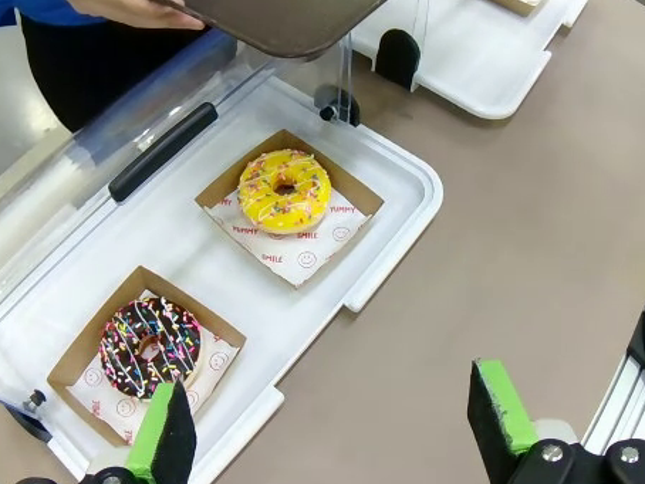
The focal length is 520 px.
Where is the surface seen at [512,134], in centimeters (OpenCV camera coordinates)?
(23.4, -13.1, 59.5)

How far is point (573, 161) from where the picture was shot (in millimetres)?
581

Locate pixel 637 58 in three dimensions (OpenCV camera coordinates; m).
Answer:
(0.513, -0.292, 0.688)

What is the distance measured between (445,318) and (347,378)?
0.112m

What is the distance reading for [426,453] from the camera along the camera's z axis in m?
0.424

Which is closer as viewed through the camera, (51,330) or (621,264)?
(51,330)

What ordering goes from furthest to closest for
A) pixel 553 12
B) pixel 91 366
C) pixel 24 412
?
pixel 553 12 → pixel 91 366 → pixel 24 412

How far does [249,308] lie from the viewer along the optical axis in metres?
0.476

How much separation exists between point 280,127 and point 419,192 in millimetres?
177

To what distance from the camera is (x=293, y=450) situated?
1.388ft

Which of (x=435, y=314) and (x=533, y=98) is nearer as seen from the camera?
(x=435, y=314)

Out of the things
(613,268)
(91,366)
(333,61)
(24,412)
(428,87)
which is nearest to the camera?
(24,412)

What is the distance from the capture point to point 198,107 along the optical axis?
0.342 m

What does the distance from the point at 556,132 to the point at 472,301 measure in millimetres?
271

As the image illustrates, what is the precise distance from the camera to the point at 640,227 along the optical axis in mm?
540

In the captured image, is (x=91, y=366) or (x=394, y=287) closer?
(x=91, y=366)

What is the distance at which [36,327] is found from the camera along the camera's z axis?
45.8 cm

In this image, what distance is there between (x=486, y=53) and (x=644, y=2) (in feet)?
8.061

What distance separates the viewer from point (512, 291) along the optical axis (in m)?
0.499

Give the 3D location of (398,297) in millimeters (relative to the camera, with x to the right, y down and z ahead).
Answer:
(74, 54, 493)

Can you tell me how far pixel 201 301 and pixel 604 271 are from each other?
1.411ft

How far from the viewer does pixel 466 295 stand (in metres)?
0.495

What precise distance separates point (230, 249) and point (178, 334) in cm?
11.5
